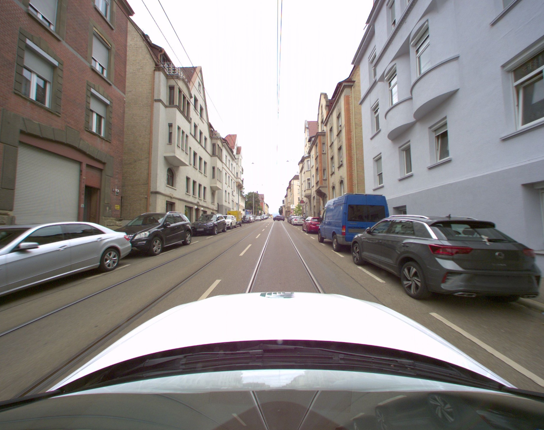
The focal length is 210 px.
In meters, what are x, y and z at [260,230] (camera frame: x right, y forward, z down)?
(-1.12, 20.54, 1.51)

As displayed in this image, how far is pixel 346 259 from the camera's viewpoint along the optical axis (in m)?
7.13

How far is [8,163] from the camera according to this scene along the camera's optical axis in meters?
7.04

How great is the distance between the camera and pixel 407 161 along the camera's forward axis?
1012 cm

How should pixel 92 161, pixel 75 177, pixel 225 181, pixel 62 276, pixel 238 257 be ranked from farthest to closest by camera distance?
pixel 225 181 → pixel 92 161 → pixel 75 177 → pixel 238 257 → pixel 62 276

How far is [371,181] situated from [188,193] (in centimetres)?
1730

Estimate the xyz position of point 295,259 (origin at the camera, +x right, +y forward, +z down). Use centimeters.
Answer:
(82, 717, 149)

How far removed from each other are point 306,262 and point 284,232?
11.0 metres

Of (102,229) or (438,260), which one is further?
(102,229)

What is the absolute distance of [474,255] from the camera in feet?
10.6

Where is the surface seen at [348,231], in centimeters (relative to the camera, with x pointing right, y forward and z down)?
(293, 802, 62)

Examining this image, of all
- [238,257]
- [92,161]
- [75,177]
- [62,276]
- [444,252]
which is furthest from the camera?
[92,161]

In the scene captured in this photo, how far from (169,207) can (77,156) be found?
9.24 m

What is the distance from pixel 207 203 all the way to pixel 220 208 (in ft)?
26.0

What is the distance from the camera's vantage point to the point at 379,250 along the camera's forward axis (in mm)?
5042

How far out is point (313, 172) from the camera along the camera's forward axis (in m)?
33.6

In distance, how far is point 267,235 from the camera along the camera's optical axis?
606 inches

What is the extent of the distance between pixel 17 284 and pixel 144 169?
13710mm

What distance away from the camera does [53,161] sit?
8.69m

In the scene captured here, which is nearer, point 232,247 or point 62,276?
point 62,276

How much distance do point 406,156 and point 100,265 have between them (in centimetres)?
1267

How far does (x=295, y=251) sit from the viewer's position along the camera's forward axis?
8.63m

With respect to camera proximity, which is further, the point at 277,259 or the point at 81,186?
the point at 81,186
